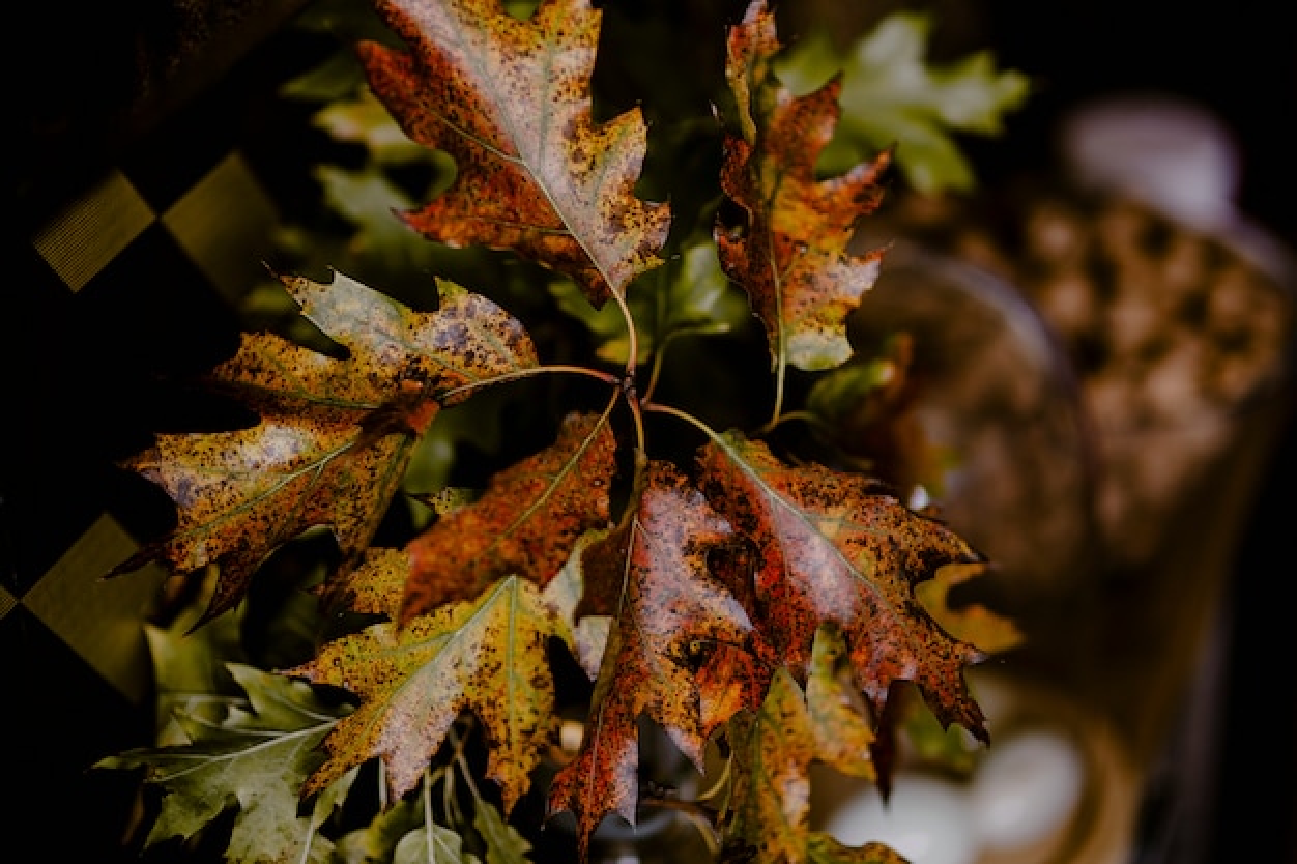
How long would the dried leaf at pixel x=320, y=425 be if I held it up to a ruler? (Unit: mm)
About 146mm.
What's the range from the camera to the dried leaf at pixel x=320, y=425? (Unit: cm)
I'd say 47.9cm.
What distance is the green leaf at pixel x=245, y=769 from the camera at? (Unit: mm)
518mm from the camera.
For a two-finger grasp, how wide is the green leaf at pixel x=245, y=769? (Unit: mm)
Close to 81mm.
